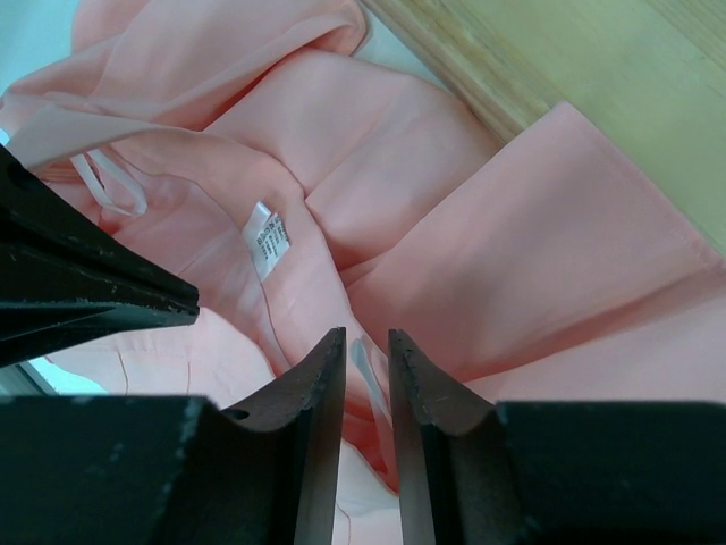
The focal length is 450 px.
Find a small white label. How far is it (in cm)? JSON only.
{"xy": [266, 235], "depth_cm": 24.8}
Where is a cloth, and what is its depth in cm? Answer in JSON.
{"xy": [538, 267], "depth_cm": 18.5}
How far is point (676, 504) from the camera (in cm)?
3.7
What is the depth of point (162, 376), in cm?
26.4
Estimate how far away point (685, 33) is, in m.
0.24
